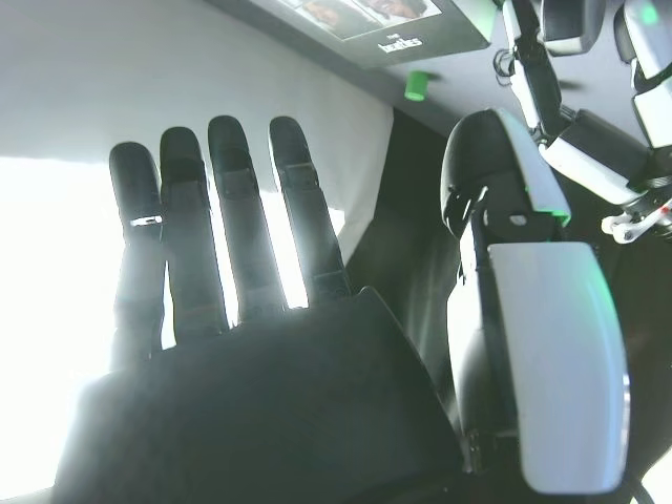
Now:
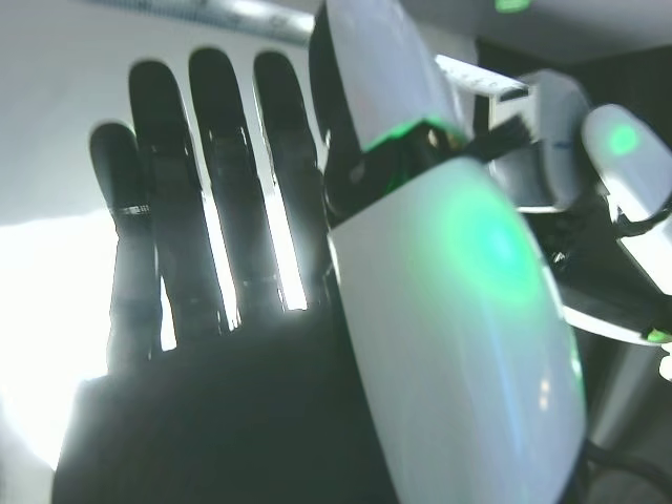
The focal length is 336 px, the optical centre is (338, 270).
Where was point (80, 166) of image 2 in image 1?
[85, 120]
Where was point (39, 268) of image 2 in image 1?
[30, 189]
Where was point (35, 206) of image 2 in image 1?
[41, 141]
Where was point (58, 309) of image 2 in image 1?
[35, 226]
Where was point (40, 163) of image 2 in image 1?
[55, 110]
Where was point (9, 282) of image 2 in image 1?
[2, 195]
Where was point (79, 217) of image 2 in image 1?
[73, 158]
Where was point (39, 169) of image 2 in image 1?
[53, 114]
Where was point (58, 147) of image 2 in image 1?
[72, 102]
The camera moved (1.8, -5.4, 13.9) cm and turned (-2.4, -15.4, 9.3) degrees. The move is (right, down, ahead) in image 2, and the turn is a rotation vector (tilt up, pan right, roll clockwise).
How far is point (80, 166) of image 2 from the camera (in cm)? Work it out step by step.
In image 1: (85, 120)
Lens distortion: too large to triangulate
Estimated depth ≈ 27.0 cm
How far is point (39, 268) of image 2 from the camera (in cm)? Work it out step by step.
In image 1: (30, 189)
Lens distortion: too large to triangulate
Estimated depth ≈ 27.4 cm
